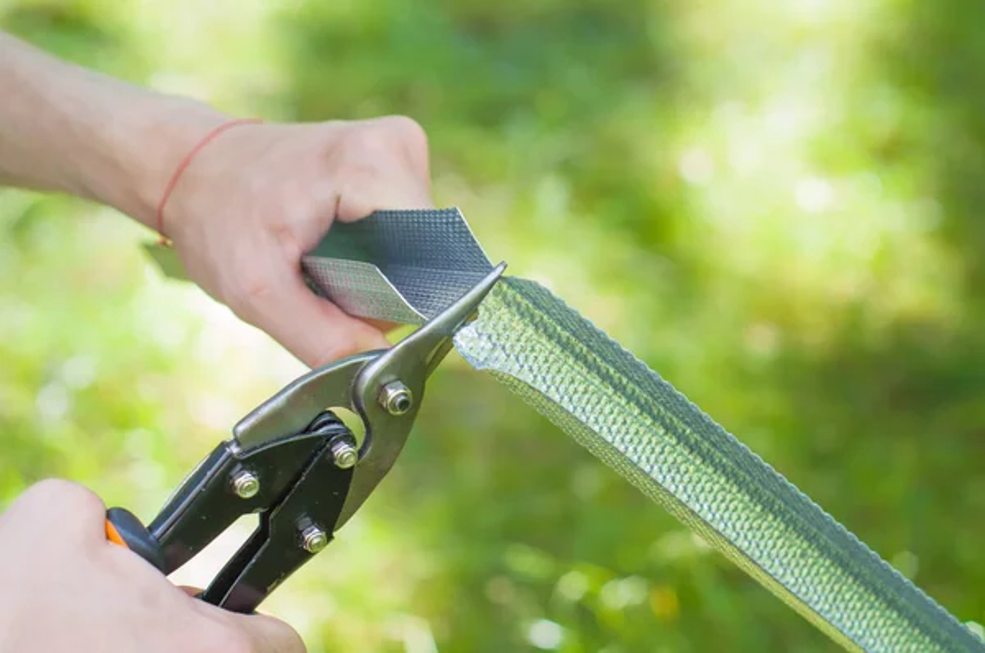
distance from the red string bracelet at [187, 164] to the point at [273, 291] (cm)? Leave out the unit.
7.9
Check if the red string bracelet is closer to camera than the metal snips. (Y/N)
N
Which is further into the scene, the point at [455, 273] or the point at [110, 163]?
point at [110, 163]
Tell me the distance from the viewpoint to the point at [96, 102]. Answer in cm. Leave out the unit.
80.2
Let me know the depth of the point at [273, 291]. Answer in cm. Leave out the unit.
73.3
